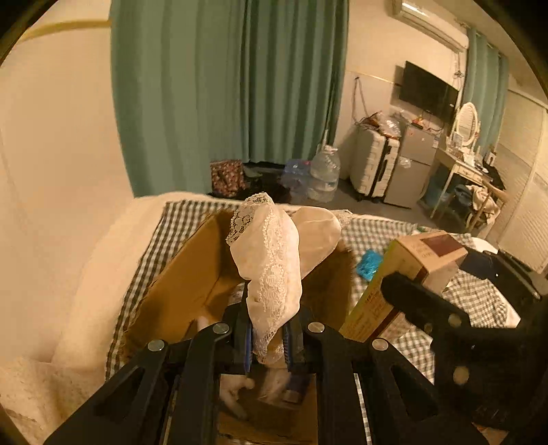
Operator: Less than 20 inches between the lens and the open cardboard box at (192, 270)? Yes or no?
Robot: yes
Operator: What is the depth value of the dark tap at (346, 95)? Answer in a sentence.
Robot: No dark tap in view, so I can't say.
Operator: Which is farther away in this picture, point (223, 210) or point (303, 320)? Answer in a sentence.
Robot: In this photo, of point (223, 210) and point (303, 320), the more distant one is point (223, 210).
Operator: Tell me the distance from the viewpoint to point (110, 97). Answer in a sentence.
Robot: The distance from the camera to point (110, 97) is 12.8 inches.
